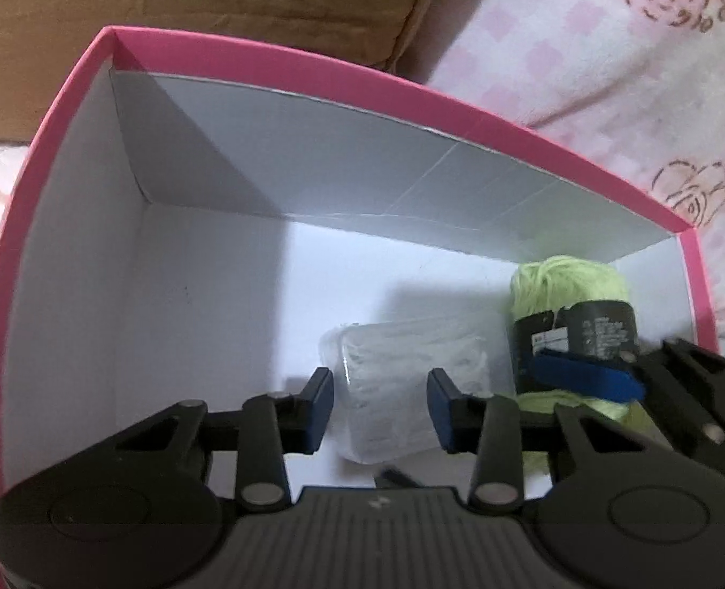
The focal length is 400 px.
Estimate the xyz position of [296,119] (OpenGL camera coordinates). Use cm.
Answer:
(-2.2, 5.7, -12.0)

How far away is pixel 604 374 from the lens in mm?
147

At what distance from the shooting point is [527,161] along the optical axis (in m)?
0.137

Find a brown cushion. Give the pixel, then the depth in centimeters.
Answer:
(185, 4), 9.6 centimeters

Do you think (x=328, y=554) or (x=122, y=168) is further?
(x=122, y=168)

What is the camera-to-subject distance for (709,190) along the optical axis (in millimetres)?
191

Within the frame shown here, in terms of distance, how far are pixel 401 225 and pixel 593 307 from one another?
10.6cm

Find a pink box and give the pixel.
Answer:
[54,132]

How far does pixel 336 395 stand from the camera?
16.4 cm

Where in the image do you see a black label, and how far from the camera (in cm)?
(602, 329), 17.1 cm

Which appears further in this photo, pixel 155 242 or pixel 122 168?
pixel 155 242

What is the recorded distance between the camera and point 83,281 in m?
0.108

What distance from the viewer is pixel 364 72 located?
0.332ft

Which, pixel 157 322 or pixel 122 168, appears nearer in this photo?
pixel 122 168

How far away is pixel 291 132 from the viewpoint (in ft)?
0.417

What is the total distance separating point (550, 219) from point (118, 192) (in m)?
0.195

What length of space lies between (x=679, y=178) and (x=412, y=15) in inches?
7.64

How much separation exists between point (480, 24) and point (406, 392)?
171mm

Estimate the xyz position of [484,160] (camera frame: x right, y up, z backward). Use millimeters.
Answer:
(45, 50, -138)

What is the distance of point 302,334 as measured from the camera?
7.39 inches
